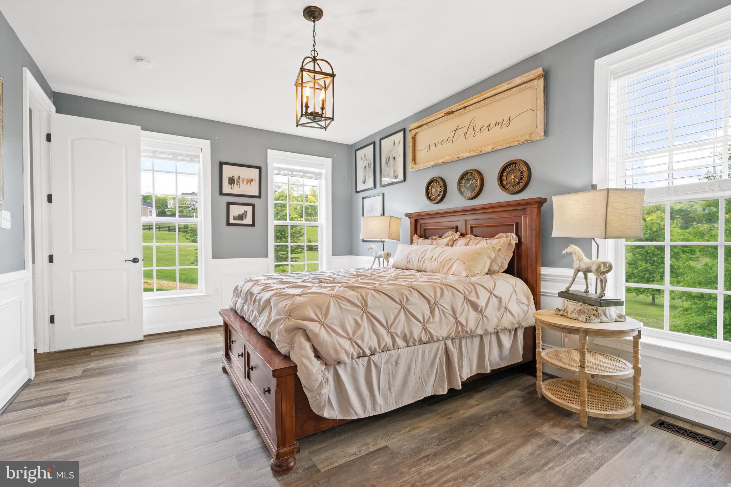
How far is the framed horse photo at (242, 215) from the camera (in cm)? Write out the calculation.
Opposite edges: (226, 214), (254, 214)
True span ≈ 39.1 cm
Span in pixels = 254 − 226 = 28 px
Focal length ≈ 330 px
Distance = focal length × true span ÷ span in pixels = 330 × 39.1 ÷ 28 = 460.8 cm
